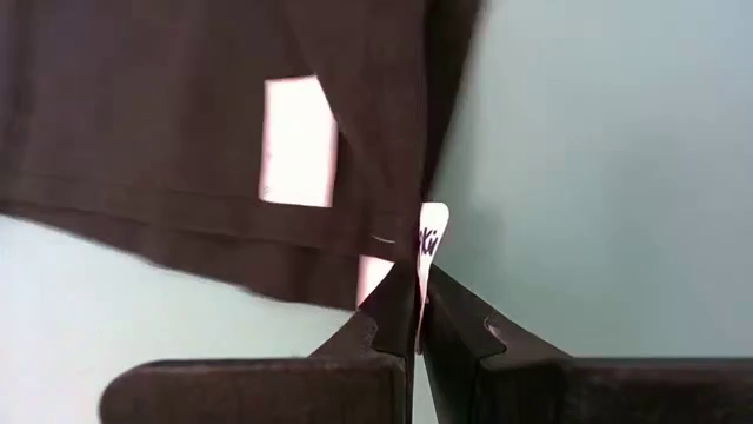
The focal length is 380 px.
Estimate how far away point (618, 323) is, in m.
0.11
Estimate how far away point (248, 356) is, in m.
0.15
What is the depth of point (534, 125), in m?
0.12
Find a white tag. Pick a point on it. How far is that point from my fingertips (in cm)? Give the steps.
Where the fingertips would meet: pixel (415, 281), depth ≈ 11.0 cm
White tag: pixel (299, 145), depth ≈ 14.4 cm
Forward = object depth - fingertip depth = 14.4 - 11.0 = 3.4 cm
Right of the fingertips ≈ -4.1 cm
Down from the fingertips ≈ -4.5 cm
Straight-line distance = sqrt(forward^2 + right^2 + down^2) = sqrt(3.4^2 + (-4.1)^2 + (-4.5)^2) = 7.0 cm
